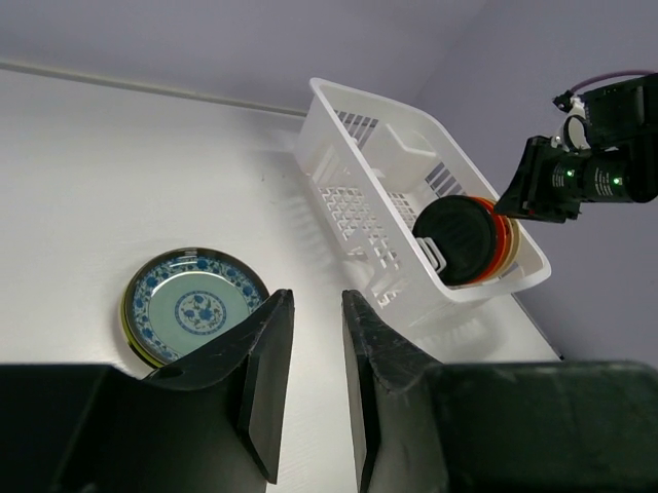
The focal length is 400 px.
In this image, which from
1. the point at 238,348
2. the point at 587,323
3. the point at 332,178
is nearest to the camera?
the point at 238,348

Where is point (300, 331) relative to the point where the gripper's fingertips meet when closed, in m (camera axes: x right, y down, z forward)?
(-0.033, 0.082, 0.353)

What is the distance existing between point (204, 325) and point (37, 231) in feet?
0.644

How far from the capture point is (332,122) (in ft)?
1.909

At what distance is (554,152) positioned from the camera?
0.473 m

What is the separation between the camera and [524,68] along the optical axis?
0.805 metres

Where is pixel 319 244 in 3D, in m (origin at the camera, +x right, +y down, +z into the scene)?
(-0.020, -0.011, 0.619)

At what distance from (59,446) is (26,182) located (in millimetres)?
525

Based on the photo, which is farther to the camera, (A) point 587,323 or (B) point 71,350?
(A) point 587,323

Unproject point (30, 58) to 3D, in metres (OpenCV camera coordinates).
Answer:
(-0.415, -0.268, 0.548)

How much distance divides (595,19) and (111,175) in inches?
32.85

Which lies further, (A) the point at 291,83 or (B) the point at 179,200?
(A) the point at 291,83

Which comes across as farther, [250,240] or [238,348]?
[250,240]

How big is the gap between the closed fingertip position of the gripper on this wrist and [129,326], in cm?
30.2

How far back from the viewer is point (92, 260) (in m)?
0.423

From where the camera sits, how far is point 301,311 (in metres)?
0.522

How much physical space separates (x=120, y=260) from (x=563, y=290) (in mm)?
784

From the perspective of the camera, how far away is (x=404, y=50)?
0.859 meters

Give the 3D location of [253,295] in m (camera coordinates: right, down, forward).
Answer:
(-0.092, 0.050, 0.472)

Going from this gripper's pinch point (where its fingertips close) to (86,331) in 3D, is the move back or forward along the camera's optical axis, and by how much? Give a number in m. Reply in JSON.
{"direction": "forward", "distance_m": 0.229}

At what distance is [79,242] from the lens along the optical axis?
428 millimetres

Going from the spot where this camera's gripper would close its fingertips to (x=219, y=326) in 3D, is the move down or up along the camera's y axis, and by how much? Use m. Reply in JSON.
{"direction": "down", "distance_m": 0.064}

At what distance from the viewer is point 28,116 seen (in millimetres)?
493

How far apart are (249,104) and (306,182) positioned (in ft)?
0.685

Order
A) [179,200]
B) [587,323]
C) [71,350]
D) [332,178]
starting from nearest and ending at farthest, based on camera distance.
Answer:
1. [71,350]
2. [179,200]
3. [332,178]
4. [587,323]

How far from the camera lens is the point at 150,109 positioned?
615mm

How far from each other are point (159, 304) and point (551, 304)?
2.452 ft
